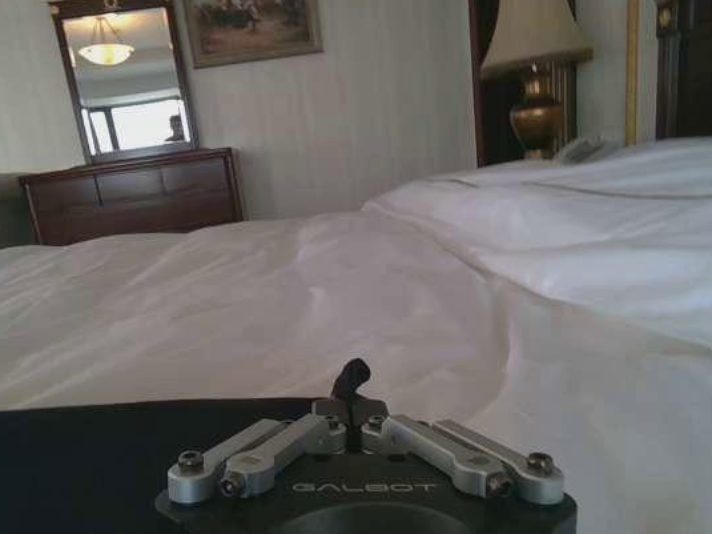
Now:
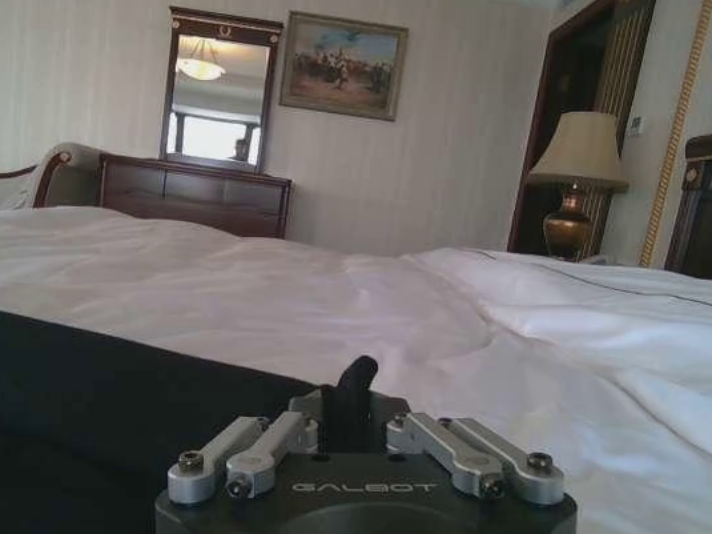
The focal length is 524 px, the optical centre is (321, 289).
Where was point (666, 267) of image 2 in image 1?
[657, 131]
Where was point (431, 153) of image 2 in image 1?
[372, 75]
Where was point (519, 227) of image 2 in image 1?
[484, 129]
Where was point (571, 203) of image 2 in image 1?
[535, 87]
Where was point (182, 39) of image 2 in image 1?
[70, 24]
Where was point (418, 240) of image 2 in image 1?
[383, 171]
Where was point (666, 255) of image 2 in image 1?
[654, 117]
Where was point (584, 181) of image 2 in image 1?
[543, 59]
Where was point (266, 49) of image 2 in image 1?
[162, 10]
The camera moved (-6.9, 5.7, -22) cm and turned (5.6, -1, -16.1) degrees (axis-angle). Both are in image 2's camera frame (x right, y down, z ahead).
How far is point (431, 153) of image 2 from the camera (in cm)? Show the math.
Match in image 1: (372, 75)
Lens distortion: small
Without the rotation = (372, 75) rotated by (-5.6, 1, 16.1) degrees = (428, 154)
Shift in x = 428 - 431 = -3 px, too small to triangulate
Depth ≈ 362.2 cm
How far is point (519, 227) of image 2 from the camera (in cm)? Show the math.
Match in image 1: (484, 129)
Lens distortion: small
Without the rotation = (484, 129) rotated by (-5.6, 1, 16.1) degrees = (521, 234)
Shift in y = 234 - 227 = 7 px, too small to triangulate
Depth ≈ 355.8 cm
